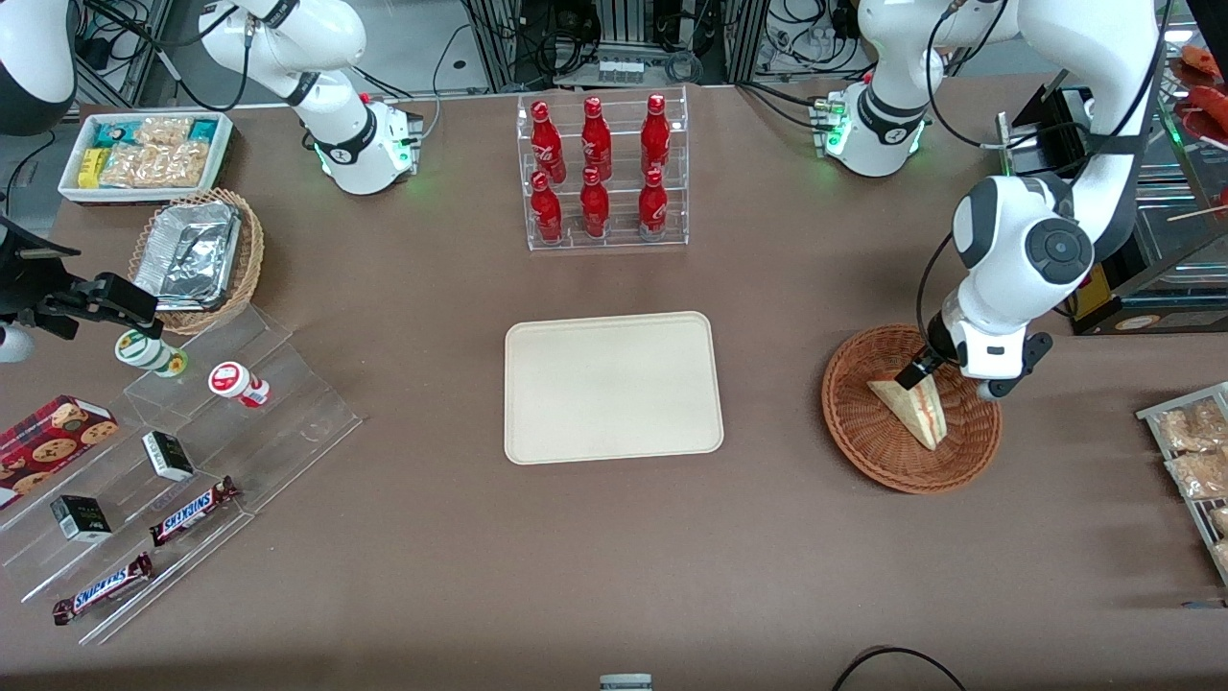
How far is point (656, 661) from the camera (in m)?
0.951
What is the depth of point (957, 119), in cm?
130.3
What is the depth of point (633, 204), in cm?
124.9
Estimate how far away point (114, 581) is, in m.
0.976
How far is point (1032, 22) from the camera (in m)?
0.639
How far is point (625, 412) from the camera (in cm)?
109.9
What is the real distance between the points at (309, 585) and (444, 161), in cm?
85.5
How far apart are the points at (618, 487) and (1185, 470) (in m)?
0.916
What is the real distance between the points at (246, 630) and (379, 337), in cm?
52.3
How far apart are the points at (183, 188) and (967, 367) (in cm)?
143.7
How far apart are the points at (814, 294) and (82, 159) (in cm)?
152.6
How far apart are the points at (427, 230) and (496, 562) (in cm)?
66.6
